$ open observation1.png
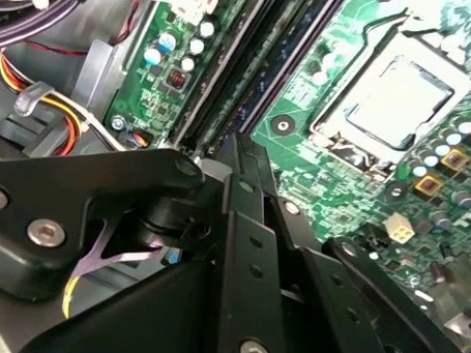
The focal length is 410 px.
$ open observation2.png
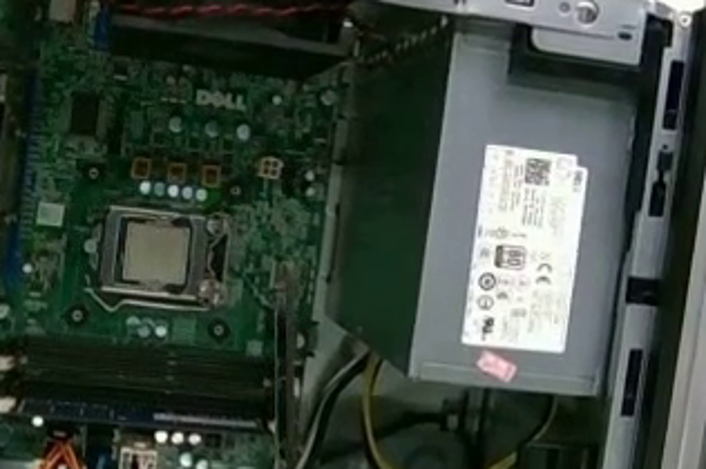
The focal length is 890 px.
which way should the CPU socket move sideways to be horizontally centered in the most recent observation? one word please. right
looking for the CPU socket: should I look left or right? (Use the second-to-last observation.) right
